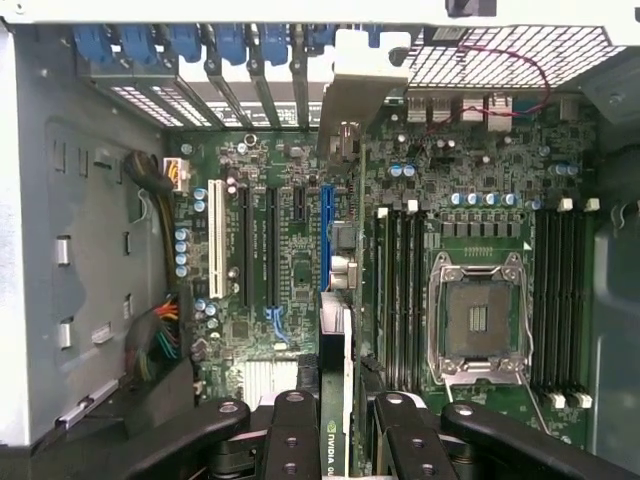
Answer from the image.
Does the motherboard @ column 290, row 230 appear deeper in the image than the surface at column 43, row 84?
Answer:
yes
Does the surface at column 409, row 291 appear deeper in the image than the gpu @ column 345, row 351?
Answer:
yes
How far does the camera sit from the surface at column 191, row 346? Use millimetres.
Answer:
292 millimetres
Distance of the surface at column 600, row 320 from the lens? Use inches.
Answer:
11.7 inches
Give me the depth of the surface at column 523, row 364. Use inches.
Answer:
11.9 inches
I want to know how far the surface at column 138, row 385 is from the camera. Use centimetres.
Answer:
22.5 centimetres
